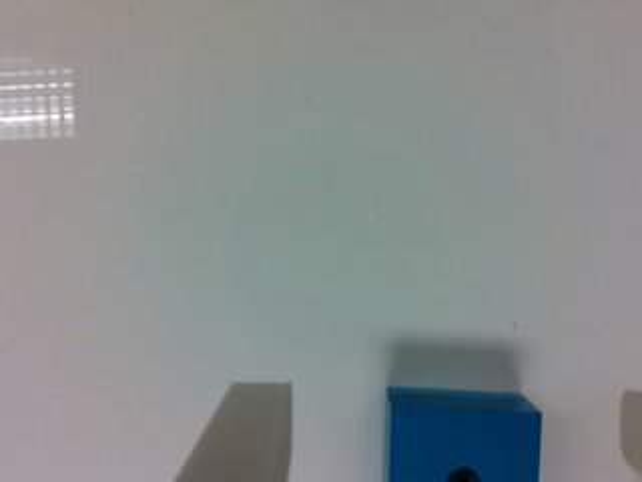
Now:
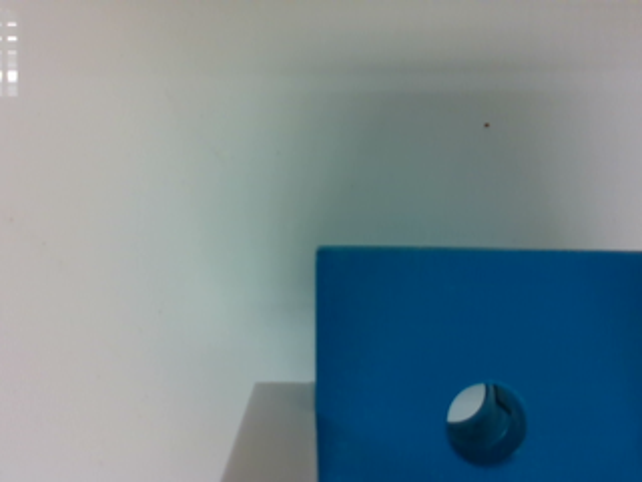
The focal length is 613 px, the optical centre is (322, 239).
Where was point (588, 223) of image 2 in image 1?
[571, 385]
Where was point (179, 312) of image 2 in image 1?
[329, 441]
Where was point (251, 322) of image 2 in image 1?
[371, 446]
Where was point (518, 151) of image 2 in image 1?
[528, 343]
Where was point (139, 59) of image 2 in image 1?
[304, 296]
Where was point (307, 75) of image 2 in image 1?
[401, 302]
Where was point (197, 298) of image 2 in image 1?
[339, 433]
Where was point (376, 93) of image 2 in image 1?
[442, 311]
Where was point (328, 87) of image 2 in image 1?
[413, 308]
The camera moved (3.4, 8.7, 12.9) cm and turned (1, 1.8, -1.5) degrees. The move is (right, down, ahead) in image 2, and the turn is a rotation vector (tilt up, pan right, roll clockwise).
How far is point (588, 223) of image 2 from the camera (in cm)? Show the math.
In image 1: (571, 385)
Lens distortion: small
Without the rotation = (571, 385) rotated by (-1, -1.8, 1.5) degrees = (546, 401)
Disparity in y = 401 − 223 = 178 px
Pixels from centre = 401 − 239 = 162 px
Depth = (focal length × move down − pixels from centre × move ahead) ÷ disparity = (613 × 8.7 − 162 × 12.9) ÷ 178 = (5333.1 − 2089.8) ÷ 178 = 3243.3 ÷ 178 = 18.2 cm
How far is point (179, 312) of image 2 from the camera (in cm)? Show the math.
In image 1: (329, 441)
Lens distortion: small
Without the rotation = (329, 441) rotated by (-1, -1.8, 1.5) degrees = (304, 453)
Disparity in y = 453 − 312 = 141 px
Pixels from centre = 453 − 239 = 214 px
Depth = (focal length × move down − pixels from centre × move ahead) ÷ disparity = (613 × 8.7 − 214 × 12.9) ÷ 141 = (5333.1 − 2760.6) ÷ 141 = 2572.5 ÷ 141 = 18.2 cm
